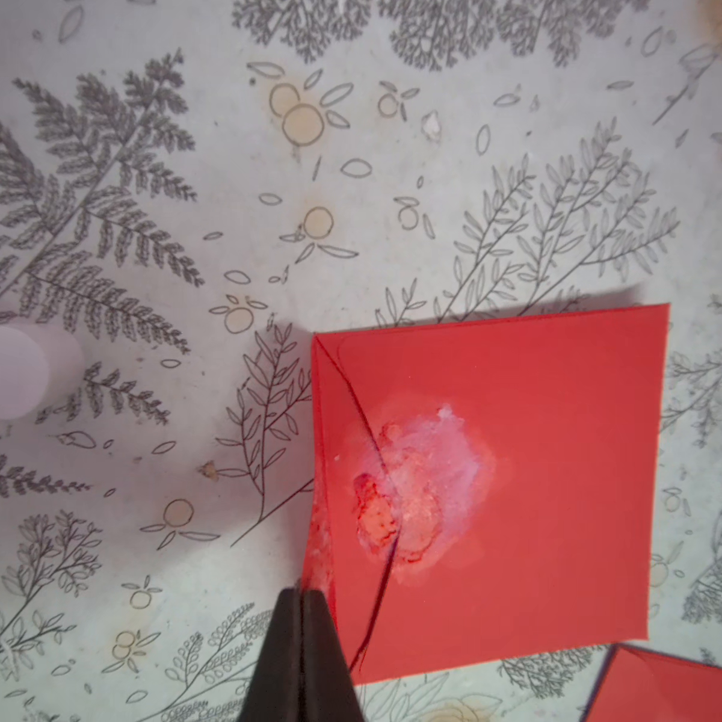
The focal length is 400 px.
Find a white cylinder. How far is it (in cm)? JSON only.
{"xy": [20, 364], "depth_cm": 8.7}
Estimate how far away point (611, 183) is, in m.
0.118
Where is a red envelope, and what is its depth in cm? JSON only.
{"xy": [489, 427], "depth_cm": 11.8}
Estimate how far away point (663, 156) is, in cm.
11.9
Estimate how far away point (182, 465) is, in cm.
11.3
